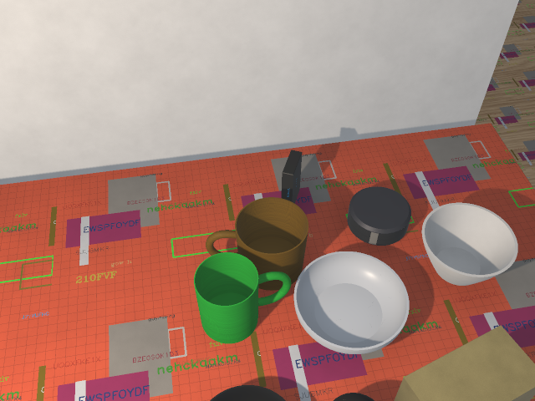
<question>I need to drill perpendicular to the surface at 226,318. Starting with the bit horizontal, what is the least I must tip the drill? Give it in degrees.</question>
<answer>1 deg</answer>
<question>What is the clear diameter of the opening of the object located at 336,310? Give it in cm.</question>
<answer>13 centimeters</answer>
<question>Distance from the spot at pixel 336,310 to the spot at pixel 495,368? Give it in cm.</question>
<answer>21 centimeters</answer>
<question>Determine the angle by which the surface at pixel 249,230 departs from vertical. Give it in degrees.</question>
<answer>2 deg</answer>
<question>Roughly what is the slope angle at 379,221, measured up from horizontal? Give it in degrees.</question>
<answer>0 deg</answer>
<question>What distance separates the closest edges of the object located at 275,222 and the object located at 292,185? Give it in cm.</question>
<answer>5 centimeters</answer>
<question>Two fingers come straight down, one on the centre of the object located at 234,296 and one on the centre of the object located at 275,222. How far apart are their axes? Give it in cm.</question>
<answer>10 centimeters</answer>
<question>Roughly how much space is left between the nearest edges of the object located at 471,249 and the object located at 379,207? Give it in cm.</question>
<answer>3 centimeters</answer>
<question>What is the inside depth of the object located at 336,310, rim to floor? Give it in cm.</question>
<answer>3 centimeters</answer>
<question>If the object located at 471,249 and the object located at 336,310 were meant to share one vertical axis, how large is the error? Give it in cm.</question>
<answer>17 centimeters</answer>
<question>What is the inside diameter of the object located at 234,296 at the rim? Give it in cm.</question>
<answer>7 centimeters</answer>
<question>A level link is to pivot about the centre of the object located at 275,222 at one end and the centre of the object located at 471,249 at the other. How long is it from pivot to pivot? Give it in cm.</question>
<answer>25 centimeters</answer>
